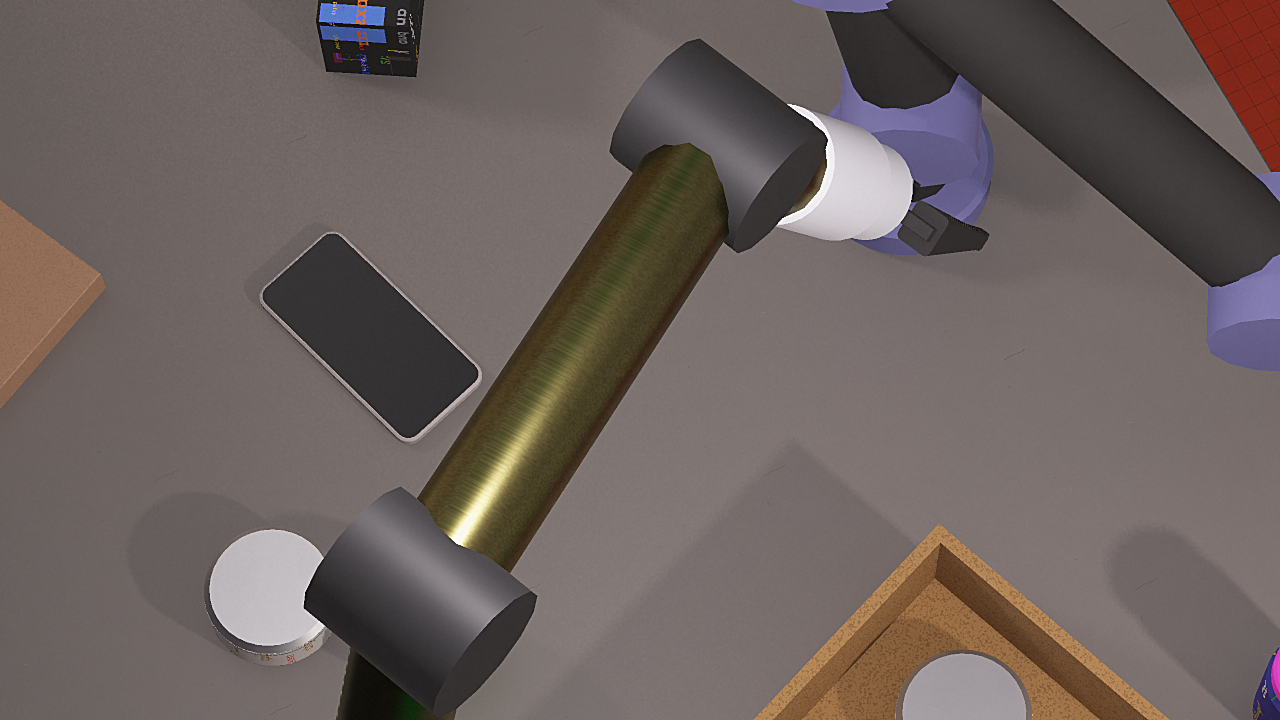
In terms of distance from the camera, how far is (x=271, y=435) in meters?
2.771

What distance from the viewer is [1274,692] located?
2.617m

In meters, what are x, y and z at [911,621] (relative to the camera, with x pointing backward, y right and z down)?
(-2.716, 0.173, 0.166)

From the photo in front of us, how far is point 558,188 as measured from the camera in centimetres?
283.0

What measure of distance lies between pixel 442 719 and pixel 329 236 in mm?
706

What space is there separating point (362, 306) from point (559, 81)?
8.19 inches

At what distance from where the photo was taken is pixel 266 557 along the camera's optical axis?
270.5 cm

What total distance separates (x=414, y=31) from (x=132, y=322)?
26.7 cm

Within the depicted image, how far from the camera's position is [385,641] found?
6.810ft

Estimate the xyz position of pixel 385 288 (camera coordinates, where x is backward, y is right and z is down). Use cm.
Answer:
(-279.8, -16.7, -4.7)

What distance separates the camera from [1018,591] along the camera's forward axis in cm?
264.6

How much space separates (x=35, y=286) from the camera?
2.783m

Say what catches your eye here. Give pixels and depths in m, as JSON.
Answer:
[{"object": "phone", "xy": [371, 337], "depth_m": 2.785}]

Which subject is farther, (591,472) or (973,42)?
(591,472)

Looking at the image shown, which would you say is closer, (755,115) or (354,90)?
(755,115)

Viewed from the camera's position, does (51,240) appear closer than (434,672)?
No

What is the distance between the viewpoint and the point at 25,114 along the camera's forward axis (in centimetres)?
285.6

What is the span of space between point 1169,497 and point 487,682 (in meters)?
0.454
